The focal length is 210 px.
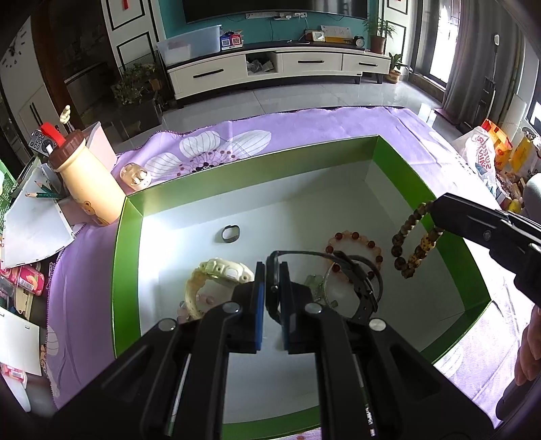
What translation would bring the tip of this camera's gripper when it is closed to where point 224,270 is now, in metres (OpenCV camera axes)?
(-0.035, 0.008, 0.023)

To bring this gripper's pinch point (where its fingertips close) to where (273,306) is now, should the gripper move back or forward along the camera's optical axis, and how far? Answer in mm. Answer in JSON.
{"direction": "back", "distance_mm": 24}

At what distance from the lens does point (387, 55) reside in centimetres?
148.6

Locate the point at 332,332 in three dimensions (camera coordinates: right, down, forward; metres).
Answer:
(0.022, 0.042, 0.064)

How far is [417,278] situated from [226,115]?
1.43 metres

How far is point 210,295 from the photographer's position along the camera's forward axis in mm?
179

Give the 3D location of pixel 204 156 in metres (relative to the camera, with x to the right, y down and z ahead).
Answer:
(-0.101, -0.088, 0.298)

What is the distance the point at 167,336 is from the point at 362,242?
196 millimetres

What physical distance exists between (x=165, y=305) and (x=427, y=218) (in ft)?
0.88

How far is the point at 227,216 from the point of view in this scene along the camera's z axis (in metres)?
0.23

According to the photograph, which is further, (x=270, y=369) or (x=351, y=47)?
(x=351, y=47)

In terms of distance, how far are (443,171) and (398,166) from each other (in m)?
0.19

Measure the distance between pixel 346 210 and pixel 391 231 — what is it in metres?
0.06

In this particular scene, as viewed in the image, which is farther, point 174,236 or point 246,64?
point 246,64

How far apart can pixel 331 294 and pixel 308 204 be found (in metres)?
0.10

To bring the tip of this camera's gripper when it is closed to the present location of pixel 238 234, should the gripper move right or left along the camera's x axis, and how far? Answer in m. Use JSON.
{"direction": "left", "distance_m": 0.034}

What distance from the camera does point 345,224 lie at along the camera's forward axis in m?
0.22

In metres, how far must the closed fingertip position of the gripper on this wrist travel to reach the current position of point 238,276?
0.04

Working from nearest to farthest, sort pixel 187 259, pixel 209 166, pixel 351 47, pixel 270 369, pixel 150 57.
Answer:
pixel 270 369, pixel 187 259, pixel 209 166, pixel 150 57, pixel 351 47

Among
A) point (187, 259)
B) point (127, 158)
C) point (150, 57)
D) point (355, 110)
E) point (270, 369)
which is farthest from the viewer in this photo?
point (150, 57)

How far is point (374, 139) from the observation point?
0.650 feet

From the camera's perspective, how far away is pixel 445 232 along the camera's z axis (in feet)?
0.44

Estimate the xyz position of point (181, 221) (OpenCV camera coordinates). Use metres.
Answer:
(-0.099, 0.007, 0.216)

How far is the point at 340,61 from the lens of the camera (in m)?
1.39

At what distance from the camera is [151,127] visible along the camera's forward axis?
52.35 inches

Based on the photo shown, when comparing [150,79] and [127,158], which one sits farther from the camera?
[150,79]

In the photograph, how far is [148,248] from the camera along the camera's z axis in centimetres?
18.8
